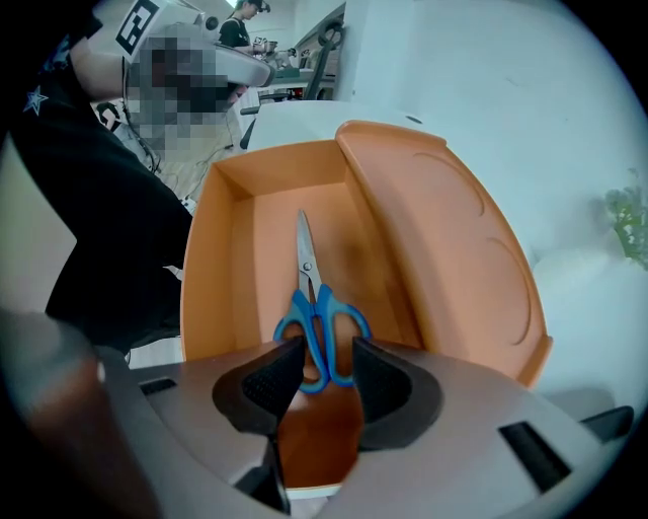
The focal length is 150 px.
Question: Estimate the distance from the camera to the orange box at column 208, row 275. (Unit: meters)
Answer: 0.102 m.

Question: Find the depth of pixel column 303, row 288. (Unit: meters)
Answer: 0.120 m.

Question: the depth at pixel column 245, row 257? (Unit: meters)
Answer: 0.140 m.

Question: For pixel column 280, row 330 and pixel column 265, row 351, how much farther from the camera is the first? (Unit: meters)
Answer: 0.045 m.

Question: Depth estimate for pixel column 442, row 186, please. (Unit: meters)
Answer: 0.128 m.

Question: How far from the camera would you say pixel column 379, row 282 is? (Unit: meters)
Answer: 0.137 m.

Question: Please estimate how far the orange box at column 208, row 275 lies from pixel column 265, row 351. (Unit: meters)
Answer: 0.076 m.

